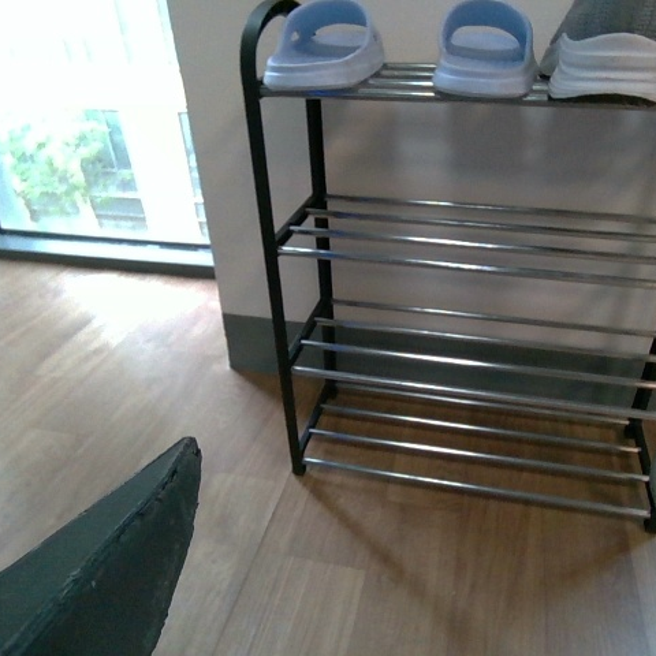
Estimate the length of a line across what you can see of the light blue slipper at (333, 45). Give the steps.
Physical size ≈ 9.8 cm
Edge pixels: (278, 45), (381, 45)
Size in the image = 381 − 278 = 103 px
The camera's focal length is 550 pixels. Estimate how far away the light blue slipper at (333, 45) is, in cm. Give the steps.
Depth = focal length × physical size / size in the image = 550 × 9.8 / 103 = 52.3 cm
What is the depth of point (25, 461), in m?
0.82
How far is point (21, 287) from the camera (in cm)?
128.9
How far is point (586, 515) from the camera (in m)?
0.72
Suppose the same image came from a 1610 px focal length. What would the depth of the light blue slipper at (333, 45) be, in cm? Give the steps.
Depth = focal length × physical size / size in the image = 1610 × 9.8 / 103 = 153.2 cm
